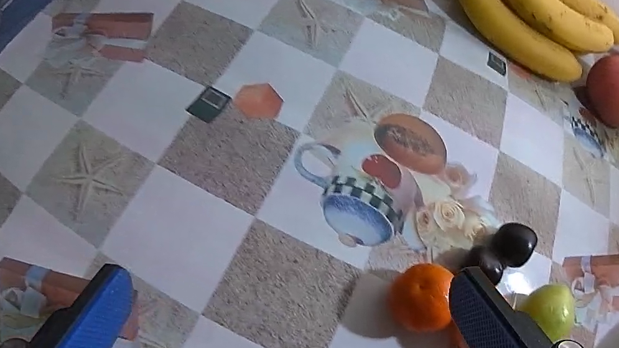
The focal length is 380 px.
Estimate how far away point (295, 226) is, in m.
0.208
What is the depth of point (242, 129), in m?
0.231
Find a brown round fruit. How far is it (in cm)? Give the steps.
Pixel: (407, 139)
Edges: (378, 121), (445, 163)
Size in the image = sqrt((445 - 378)^2 + (163 - 121)^2) = 79 px
True size ≈ 5.3 cm
Distance = focal length * true size / size in the image = 380 * 5.3 / 79 = 25.5 cm
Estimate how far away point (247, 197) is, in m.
0.212
